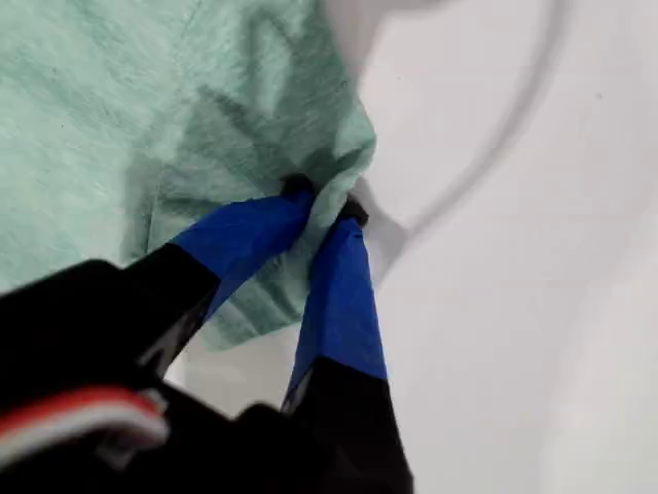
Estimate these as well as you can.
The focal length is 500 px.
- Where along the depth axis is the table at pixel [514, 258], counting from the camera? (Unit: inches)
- roughly 6.6 in
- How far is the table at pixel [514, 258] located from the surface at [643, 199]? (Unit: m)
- roughly 0.040 m
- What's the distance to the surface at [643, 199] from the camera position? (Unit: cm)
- roughly 14.8 cm
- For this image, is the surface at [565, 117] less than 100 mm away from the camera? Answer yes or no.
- no
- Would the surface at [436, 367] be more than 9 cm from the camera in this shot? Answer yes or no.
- yes
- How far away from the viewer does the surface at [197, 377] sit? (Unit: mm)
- roughly 237 mm
